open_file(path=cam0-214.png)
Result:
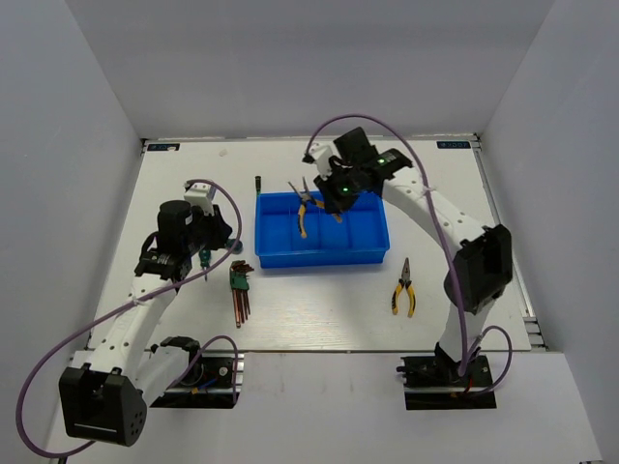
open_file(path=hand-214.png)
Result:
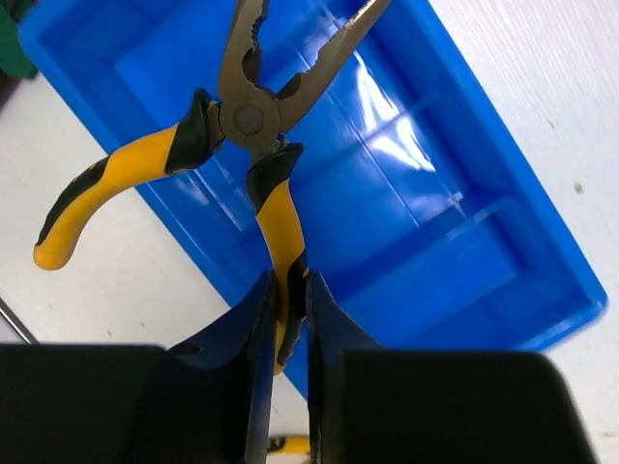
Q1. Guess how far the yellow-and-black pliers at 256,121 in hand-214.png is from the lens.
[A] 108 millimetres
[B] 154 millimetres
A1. [A]

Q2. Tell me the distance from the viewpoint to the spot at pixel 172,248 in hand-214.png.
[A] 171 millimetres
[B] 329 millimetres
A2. [B]

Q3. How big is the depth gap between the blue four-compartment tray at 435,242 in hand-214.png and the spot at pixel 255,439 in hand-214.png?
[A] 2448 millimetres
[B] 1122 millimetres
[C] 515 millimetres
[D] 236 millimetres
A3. [D]

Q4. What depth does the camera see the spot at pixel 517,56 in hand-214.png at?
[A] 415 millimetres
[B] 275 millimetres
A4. [B]

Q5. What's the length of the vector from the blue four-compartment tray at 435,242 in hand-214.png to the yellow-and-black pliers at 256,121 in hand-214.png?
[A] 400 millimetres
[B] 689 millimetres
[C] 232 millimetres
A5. [C]

